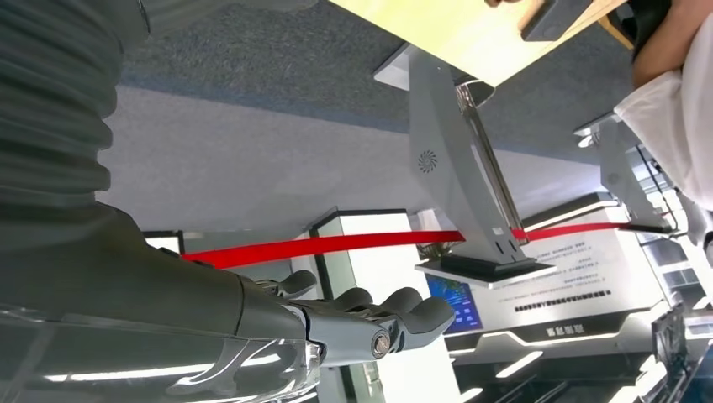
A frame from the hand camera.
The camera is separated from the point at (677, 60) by 28.2in.
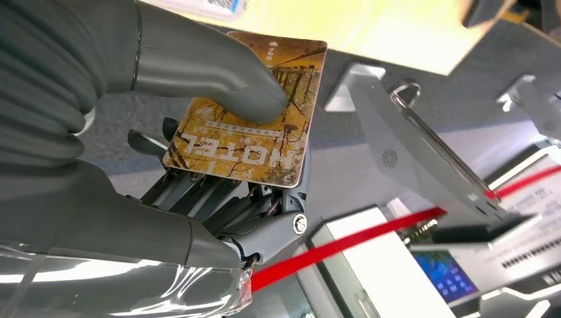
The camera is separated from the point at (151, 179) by 66.2in.
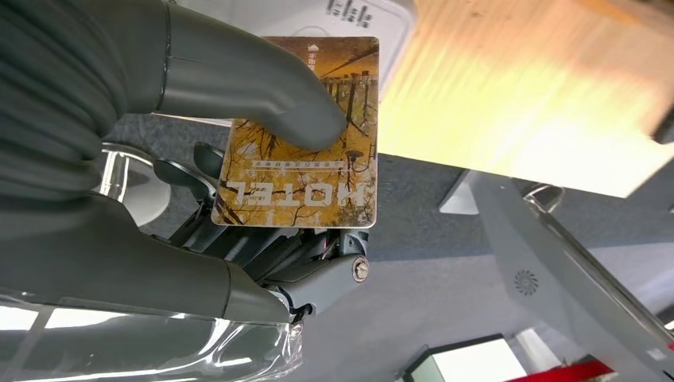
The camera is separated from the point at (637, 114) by 13.0in.
